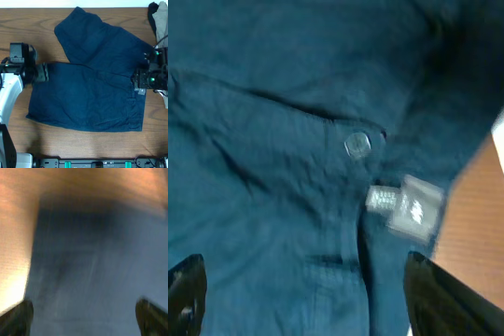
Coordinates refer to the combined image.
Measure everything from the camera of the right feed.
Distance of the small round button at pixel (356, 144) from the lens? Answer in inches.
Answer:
9.2 in.
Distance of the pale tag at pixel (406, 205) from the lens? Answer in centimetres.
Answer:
22.4 cm.
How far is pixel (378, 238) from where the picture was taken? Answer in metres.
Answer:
0.227 m.
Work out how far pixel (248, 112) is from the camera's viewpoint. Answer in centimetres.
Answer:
24.7 cm.
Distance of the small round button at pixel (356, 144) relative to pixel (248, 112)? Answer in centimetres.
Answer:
9.4 cm.
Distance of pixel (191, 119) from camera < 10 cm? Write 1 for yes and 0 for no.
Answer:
0
